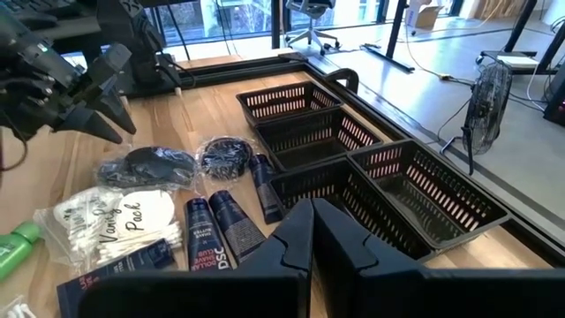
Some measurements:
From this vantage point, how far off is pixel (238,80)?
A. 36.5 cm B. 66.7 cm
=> B
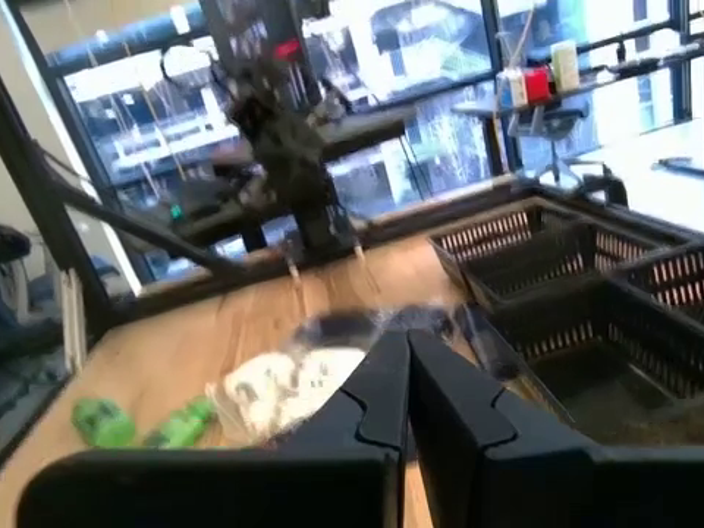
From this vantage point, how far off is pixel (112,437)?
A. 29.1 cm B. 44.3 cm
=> B
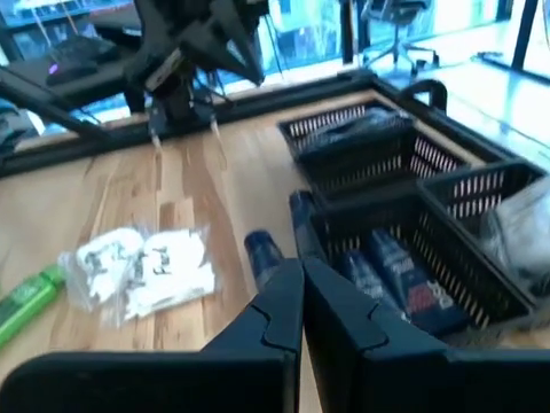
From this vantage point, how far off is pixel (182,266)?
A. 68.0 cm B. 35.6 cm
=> B
